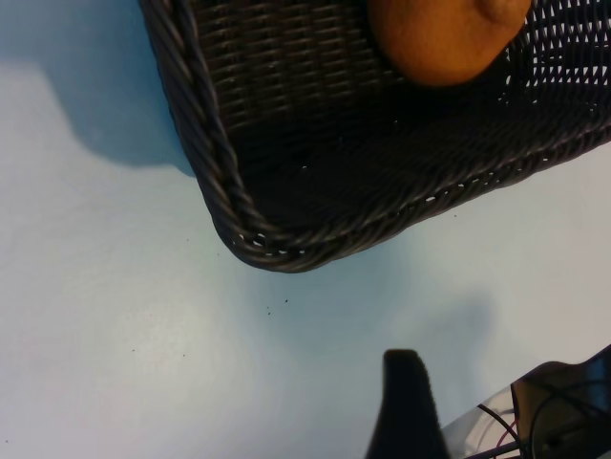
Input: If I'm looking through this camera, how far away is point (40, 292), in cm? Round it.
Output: 19 centimeters
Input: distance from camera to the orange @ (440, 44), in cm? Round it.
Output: 22 centimeters
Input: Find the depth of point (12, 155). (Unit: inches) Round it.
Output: 7 inches
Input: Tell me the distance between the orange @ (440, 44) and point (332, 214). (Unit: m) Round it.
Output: 0.10 meters
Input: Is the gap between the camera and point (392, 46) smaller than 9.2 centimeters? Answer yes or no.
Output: no
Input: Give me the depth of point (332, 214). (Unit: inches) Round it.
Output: 7 inches
